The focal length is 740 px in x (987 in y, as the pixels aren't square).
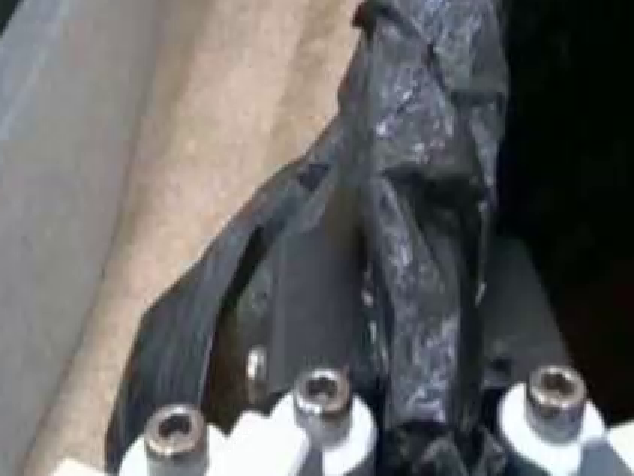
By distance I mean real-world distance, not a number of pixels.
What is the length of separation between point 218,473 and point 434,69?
0.054m

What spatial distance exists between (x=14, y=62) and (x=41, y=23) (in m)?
0.046

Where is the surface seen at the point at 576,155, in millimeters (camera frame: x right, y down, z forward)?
(70, -17, 198)

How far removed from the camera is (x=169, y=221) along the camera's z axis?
0.717 metres

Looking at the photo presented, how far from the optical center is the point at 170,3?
0.946m

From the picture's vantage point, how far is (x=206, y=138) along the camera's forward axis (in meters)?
0.777

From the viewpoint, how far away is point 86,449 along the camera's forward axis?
58.4cm

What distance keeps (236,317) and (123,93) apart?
65.3cm

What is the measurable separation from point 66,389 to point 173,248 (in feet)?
0.450

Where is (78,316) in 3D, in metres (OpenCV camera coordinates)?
(-0.207, 0.051, 0.640)

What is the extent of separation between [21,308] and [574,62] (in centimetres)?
48.5

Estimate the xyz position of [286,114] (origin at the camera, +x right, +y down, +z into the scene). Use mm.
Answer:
(-33, -97, 775)

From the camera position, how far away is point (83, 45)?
0.665 metres

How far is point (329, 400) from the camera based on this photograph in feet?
0.309

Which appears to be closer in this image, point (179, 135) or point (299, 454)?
point (299, 454)

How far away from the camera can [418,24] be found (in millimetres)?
112

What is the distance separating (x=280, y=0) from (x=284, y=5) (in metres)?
0.010

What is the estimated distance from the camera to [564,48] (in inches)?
6.95

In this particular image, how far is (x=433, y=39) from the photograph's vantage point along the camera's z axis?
0.362ft
